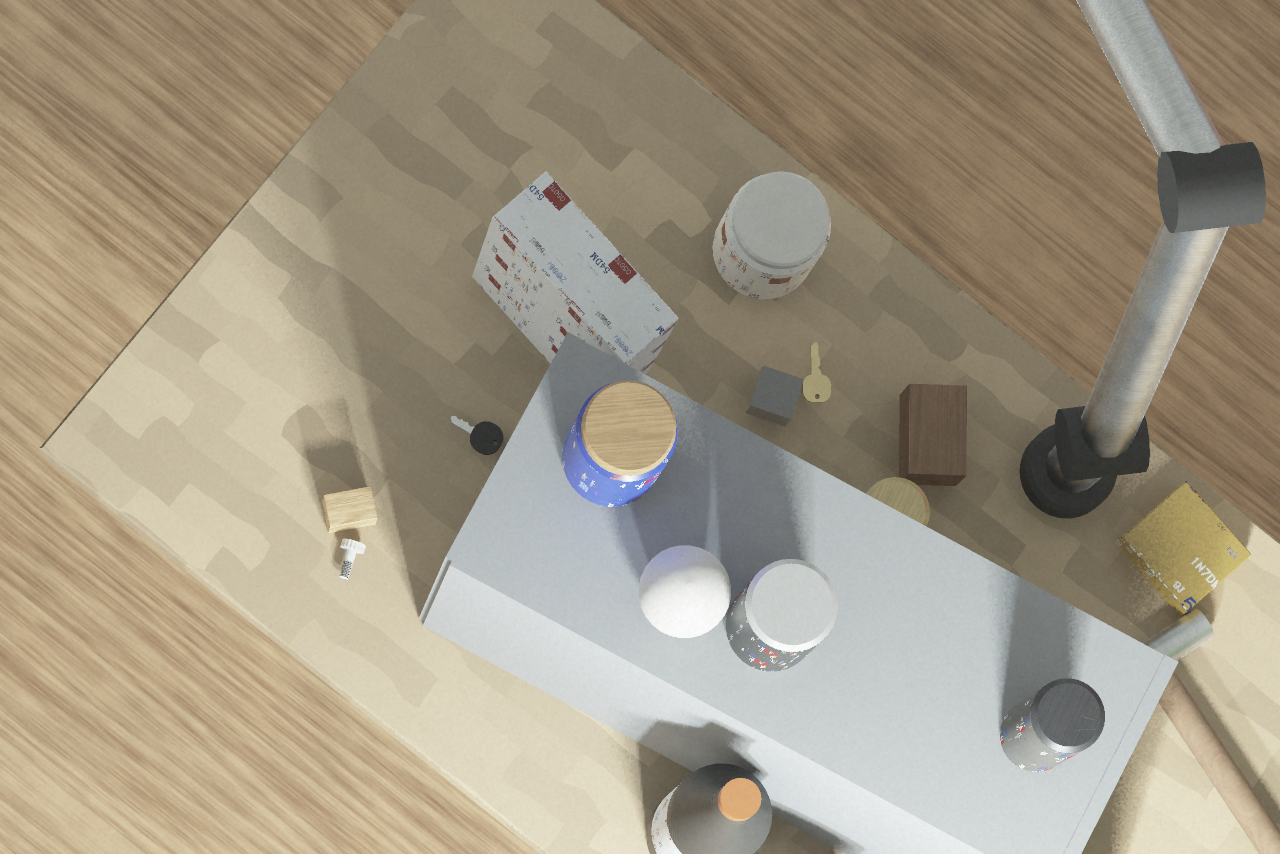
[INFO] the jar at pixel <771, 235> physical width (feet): 0.3
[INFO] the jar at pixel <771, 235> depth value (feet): 12.7
